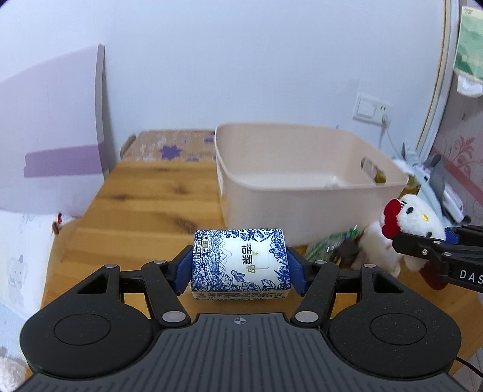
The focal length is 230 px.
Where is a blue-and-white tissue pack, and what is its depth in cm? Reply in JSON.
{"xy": [241, 263], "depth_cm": 13.4}
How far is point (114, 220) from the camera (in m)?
0.332
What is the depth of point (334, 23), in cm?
47.2
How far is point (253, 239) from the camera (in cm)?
14.5
